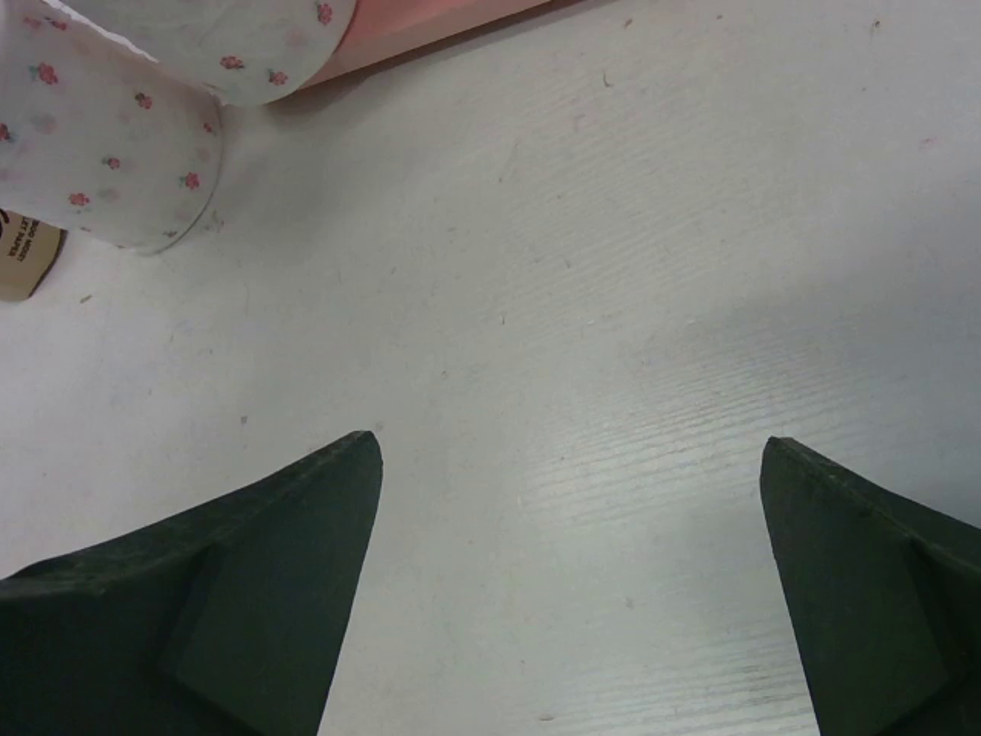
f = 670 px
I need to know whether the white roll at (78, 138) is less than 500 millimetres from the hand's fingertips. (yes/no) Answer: Yes
